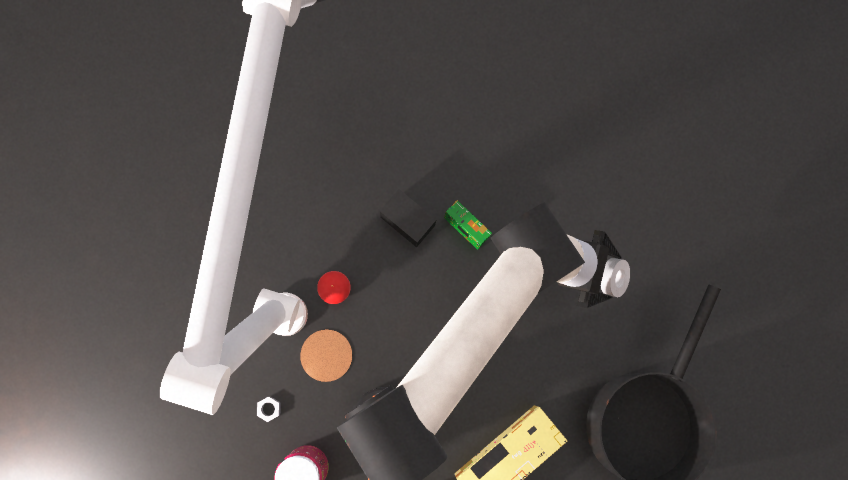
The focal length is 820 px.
(1) distance camera the coaster located at (326, 355)
Use meters. Round it. Digits only.
Solution: 1.5
(2) What is the distance between the camera and the box located at (467, 224) in meters? Round it. Digits only.
Solution: 1.5
(3) I'm trying to tell which is farther from the camera, point (261, 78) or the nut located at (263, 414).
Solution: nut located at (263, 414)
(4) am i right that point (144, 37) is further from camera than point (490, 278)
Solution: Yes.
(5) How far off is point (173, 274) from whoever took this picture in meters? Round it. Digits only.
Solution: 1.5
